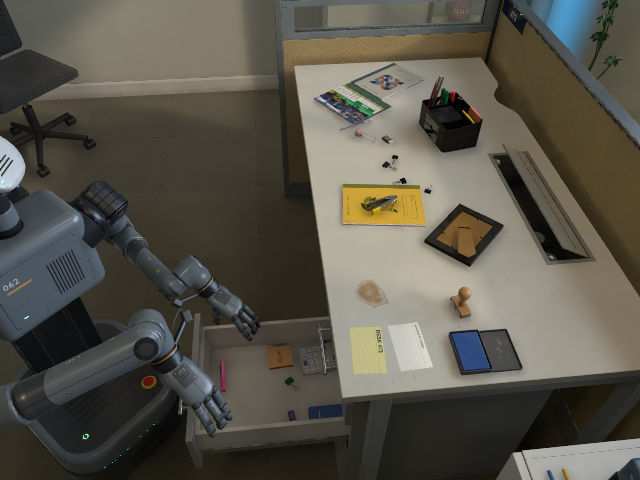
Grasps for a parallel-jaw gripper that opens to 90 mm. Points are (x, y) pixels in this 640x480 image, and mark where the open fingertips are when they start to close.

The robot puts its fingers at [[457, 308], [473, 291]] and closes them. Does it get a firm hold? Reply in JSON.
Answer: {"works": true}

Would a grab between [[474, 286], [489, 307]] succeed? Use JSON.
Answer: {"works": false, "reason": "misses"}

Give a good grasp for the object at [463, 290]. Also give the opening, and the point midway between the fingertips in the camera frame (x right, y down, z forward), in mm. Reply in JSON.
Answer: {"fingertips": [[453, 293], [472, 302]], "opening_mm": 51, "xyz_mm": [350, 142, 1308]}

